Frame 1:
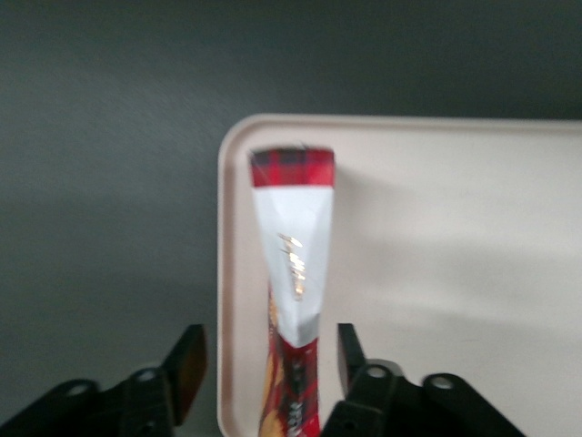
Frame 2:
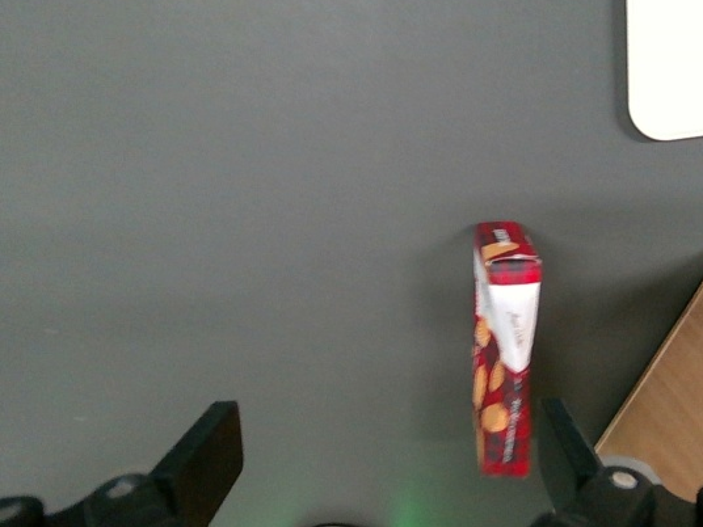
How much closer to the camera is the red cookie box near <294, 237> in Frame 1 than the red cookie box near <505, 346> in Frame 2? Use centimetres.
25.4 cm
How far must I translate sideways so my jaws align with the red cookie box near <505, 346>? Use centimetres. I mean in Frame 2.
7.9 cm right
